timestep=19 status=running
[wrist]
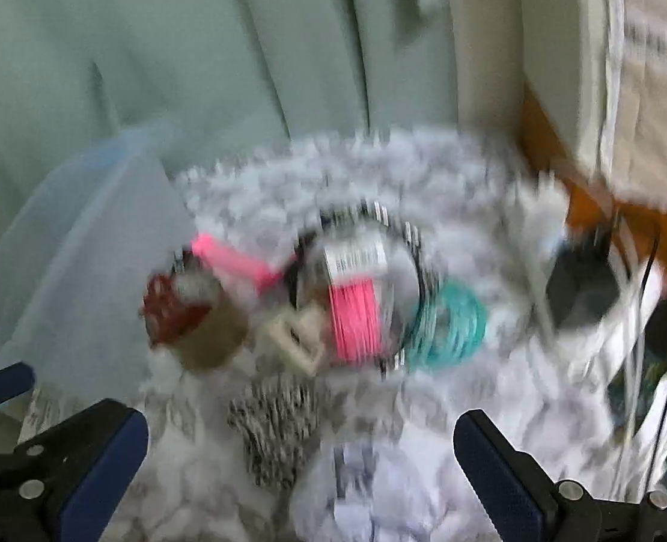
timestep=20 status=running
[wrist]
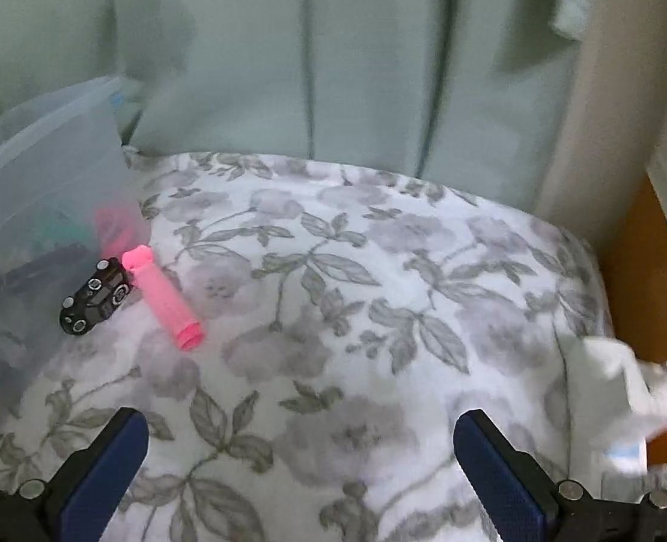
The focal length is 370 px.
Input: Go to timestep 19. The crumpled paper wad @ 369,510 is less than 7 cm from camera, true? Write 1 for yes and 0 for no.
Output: 0
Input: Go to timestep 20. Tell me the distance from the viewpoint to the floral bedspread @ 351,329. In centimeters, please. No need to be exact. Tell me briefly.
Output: Estimated at 25 cm.
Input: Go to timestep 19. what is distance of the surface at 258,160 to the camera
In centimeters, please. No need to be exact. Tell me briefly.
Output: Roughly 54 cm.
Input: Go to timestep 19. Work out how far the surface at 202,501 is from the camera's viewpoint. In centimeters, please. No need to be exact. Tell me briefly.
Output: Depth: 24 cm.
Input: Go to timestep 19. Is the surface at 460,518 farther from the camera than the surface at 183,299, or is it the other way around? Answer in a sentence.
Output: The more distant is the surface at 183,299.
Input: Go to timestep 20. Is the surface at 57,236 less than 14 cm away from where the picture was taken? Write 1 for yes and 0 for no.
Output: 0
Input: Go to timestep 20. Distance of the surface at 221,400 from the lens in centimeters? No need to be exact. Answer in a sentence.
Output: The surface at 221,400 sits about 21 cm away.
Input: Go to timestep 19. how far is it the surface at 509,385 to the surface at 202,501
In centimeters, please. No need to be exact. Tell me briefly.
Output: Just about 26 cm.
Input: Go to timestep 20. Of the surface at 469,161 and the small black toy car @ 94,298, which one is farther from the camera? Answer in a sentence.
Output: The surface at 469,161 is more distant.
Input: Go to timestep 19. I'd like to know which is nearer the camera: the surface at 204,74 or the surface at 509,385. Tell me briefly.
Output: Going with the surface at 509,385.
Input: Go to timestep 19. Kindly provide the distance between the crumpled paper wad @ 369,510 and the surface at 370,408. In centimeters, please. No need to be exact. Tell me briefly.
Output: 10 cm
